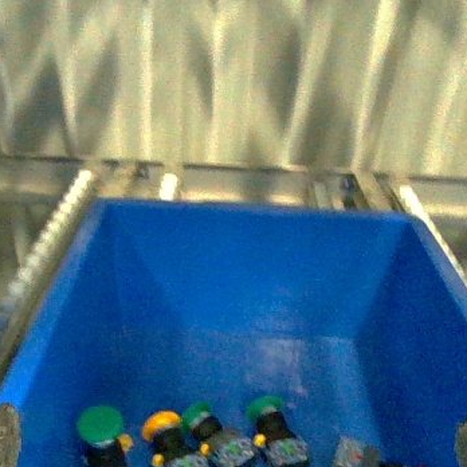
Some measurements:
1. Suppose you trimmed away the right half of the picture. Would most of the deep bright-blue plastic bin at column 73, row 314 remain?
Yes.
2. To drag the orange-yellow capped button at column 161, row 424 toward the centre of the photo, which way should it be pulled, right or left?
Right.
